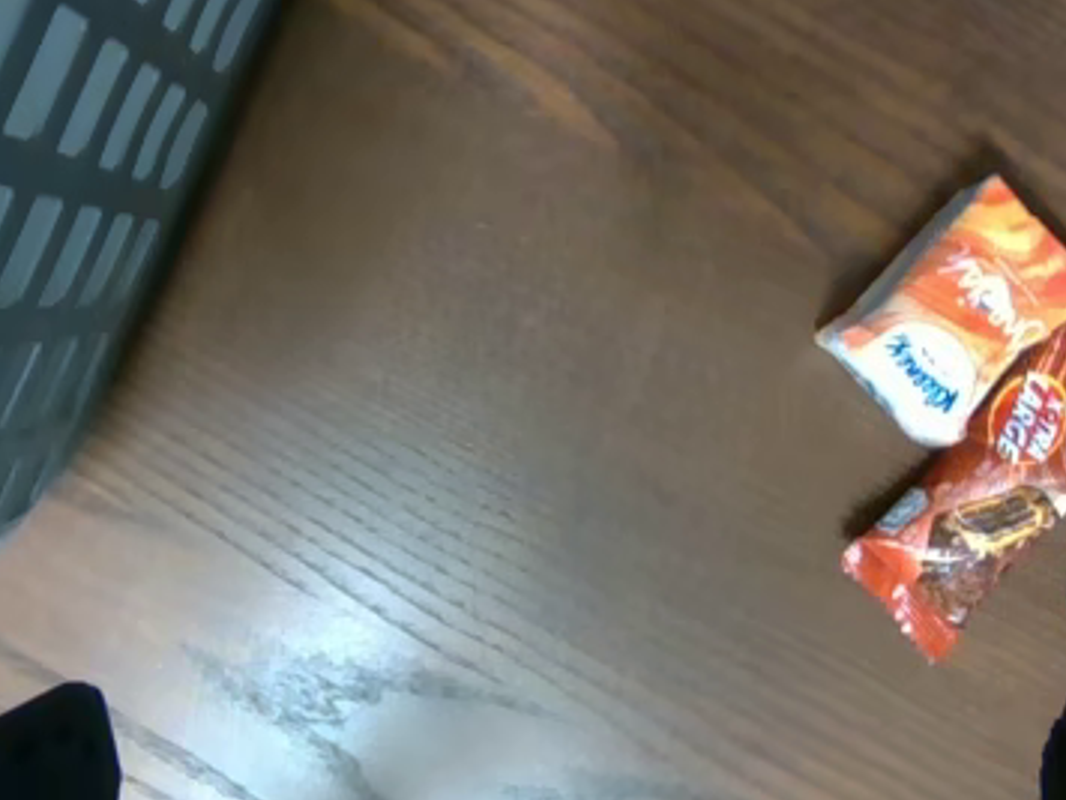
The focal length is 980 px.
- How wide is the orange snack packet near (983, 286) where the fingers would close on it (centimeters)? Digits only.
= 4.8
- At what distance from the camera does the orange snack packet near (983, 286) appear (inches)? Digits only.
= 11.7
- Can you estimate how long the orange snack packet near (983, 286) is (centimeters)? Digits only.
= 7.2
